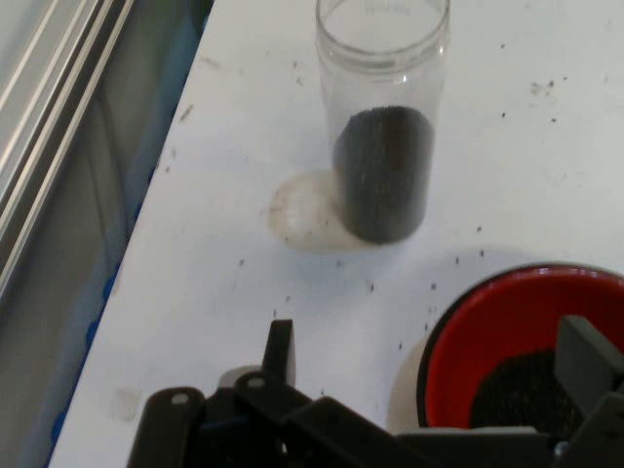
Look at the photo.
### Quick check: how far is the surface at column 22, row 139 from the surface at column 21, row 134 (cm)? Answer in a sentence.
The real-world distance between the surface at column 22, row 139 and the surface at column 21, row 134 is approximately 0.7 centimetres.

### Quick check: how far is the surface at column 241, row 200 from the surface at column 341, row 105 (cm)? Answer in a sentence.
The real-world distance between the surface at column 241, row 200 and the surface at column 341, row 105 is approximately 17.1 centimetres.

### Quick check: how far is the surface at column 203, row 303 from the surface at column 424, row 336 (cm)? Answer in a sentence.
The real-world distance between the surface at column 203, row 303 and the surface at column 424, row 336 is approximately 15.3 centimetres.

### I need to know: is the surface at column 21, row 134 nearer the camera than the surface at column 203, row 303 is?
No

